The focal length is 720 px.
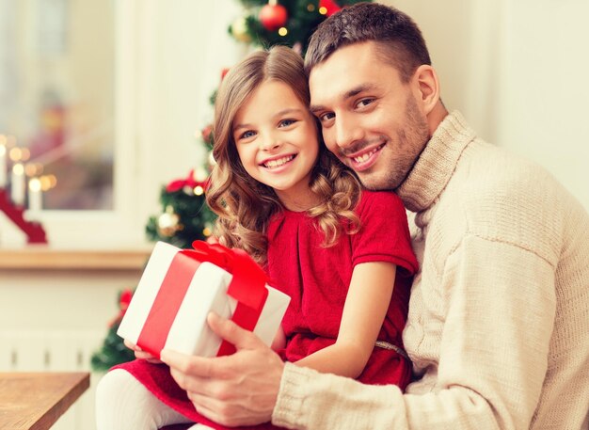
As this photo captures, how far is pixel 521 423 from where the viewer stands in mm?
1171

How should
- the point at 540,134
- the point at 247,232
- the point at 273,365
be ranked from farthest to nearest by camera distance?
the point at 540,134 > the point at 247,232 > the point at 273,365

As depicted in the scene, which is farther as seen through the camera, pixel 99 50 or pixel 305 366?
pixel 99 50

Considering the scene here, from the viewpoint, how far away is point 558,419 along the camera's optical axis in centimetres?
130

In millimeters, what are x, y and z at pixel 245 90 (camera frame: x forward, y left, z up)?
(1614, 110, 277)

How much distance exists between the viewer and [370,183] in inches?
61.5

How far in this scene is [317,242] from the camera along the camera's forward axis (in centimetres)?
159

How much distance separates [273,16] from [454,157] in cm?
87

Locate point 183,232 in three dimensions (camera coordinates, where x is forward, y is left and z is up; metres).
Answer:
(2.31, 0.35, -0.06)

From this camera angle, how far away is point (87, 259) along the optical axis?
277cm

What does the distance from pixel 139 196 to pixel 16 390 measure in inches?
58.2

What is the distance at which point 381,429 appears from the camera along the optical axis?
116 centimetres

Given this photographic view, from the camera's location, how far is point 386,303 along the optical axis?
4.67ft

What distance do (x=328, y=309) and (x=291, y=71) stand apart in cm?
54

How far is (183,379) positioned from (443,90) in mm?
1740

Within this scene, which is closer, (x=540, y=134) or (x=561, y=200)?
(x=561, y=200)

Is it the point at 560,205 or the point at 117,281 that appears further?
the point at 117,281

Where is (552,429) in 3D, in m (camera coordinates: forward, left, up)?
(1.30, -0.46, -0.39)

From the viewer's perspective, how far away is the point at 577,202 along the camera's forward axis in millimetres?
1379

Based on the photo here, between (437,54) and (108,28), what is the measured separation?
1.36m

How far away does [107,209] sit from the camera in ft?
10.1

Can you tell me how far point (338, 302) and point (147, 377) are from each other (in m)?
0.43

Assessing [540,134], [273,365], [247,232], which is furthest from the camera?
[540,134]
